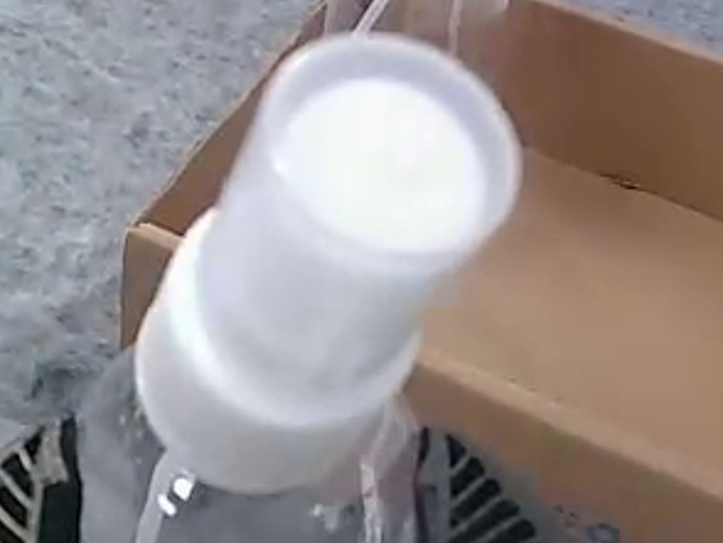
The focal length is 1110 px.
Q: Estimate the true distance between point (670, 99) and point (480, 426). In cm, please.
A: 15.2
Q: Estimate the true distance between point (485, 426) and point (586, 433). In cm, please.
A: 2.1
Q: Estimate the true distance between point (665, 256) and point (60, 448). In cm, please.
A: 27.6
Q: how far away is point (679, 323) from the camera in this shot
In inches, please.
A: 13.6
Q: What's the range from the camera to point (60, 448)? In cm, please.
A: 12.0
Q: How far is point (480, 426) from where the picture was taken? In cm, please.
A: 24.7
